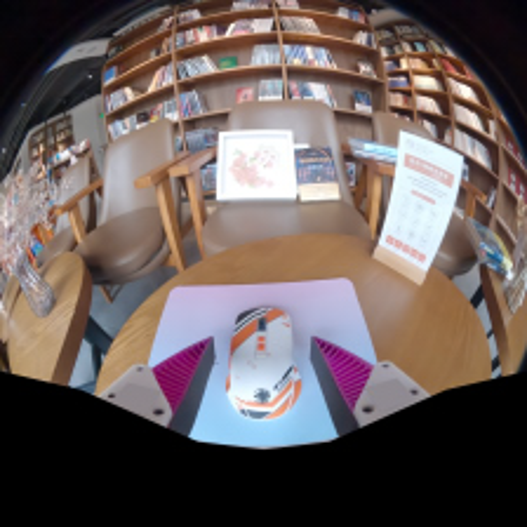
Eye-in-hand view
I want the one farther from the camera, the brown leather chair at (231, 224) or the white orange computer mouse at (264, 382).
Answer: the brown leather chair
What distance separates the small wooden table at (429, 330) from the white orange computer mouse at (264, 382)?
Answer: ~229 mm
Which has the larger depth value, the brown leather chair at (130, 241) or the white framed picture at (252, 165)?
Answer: the white framed picture
